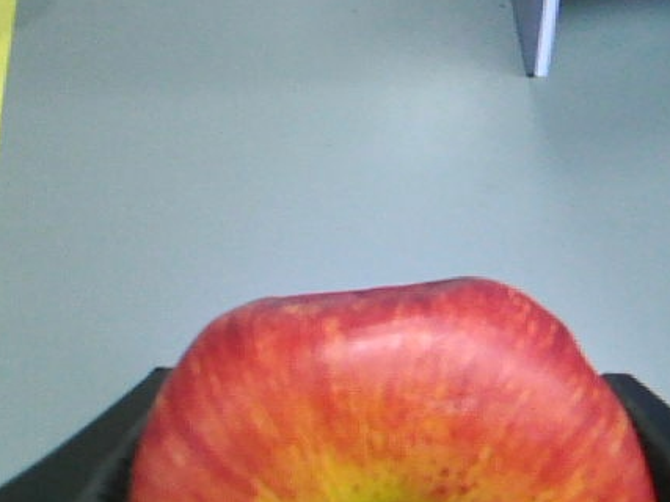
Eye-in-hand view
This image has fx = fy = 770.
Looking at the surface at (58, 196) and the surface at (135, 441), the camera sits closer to the surface at (135, 441).
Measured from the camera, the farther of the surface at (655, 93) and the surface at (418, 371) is the surface at (655, 93).
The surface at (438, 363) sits 3.8 inches from the camera.
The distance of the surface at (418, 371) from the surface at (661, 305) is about 44.9 inches.
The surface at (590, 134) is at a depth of 49.4 inches.
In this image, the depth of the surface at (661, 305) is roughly 44.5 inches.
